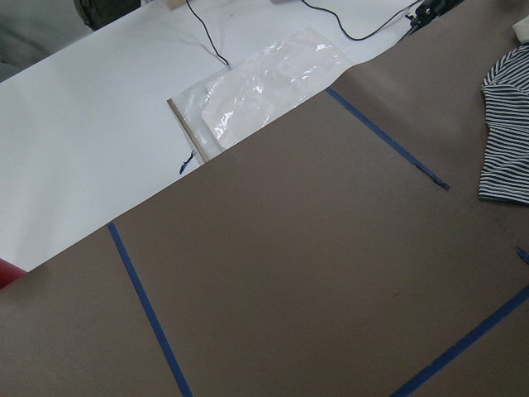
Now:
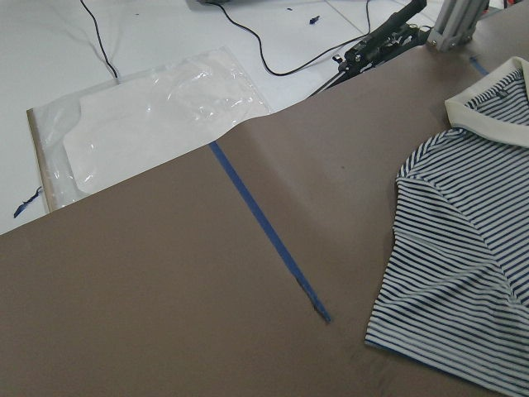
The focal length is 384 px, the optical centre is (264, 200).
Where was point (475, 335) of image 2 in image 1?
out of view
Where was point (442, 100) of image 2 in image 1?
[510, 26]
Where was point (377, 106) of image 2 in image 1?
[454, 39]
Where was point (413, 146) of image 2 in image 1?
[491, 63]
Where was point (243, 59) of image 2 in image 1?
[326, 34]
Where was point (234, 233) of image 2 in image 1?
[360, 143]
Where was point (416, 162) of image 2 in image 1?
[495, 74]
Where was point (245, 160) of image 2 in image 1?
[356, 94]
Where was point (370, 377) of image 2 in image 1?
[488, 219]
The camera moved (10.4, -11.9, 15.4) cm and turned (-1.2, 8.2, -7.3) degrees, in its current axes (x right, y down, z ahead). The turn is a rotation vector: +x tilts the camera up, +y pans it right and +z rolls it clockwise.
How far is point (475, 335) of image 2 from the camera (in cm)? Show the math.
In image 1: out of view, so can't triangulate
Depth ≈ 37.0 cm
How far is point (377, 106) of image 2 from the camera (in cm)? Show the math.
In image 1: (454, 39)
Lens distortion: small
Corrected for the turn = (454, 39) rotated by (1.2, -8.2, 7.3) degrees = (409, 60)
Parallax in y = 60 - 106 = -46 px
Pixels from centre = 60 - 200 = -140 px
Depth = (focal length × move down - pixels from centre × move ahead) / parallax = (384 × (-11.9) - (-140) × 15.4) / (-46) = (-4569.6 - (-2156)) / (-46) = -2413.6 / (-46) = 52.5 cm
